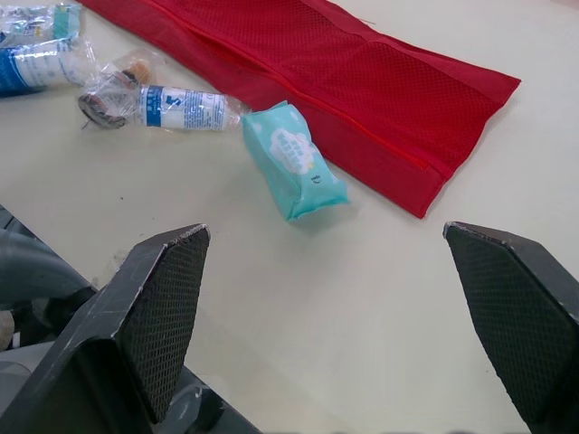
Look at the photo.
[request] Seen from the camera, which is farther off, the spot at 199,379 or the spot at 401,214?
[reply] the spot at 401,214
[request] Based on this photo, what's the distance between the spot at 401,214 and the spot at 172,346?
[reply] 21.5 cm
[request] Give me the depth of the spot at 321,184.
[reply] 23.2 cm
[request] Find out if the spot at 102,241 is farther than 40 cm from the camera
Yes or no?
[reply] no
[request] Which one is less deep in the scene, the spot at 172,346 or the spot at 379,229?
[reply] the spot at 172,346
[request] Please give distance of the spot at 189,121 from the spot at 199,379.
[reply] 18.3 cm
